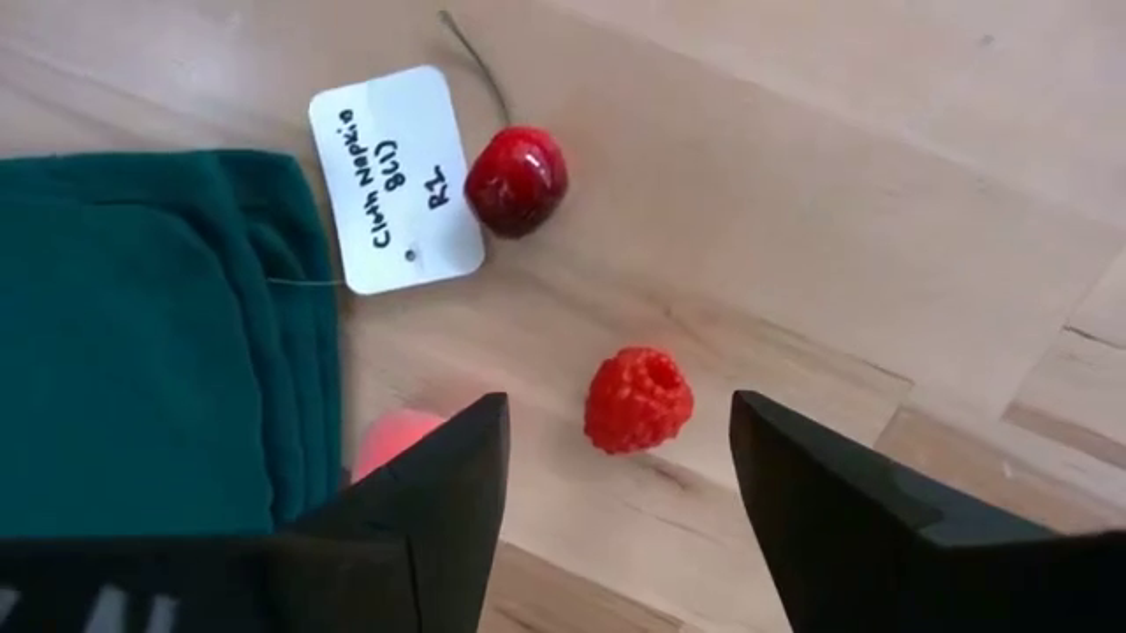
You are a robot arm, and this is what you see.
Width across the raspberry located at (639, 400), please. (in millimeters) 25 mm
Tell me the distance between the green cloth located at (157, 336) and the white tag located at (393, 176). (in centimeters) 7.9 cm
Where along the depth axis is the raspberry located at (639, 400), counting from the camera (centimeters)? 12.6 cm
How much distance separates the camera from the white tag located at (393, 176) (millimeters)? 139 mm
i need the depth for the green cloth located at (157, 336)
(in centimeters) 15.1 cm
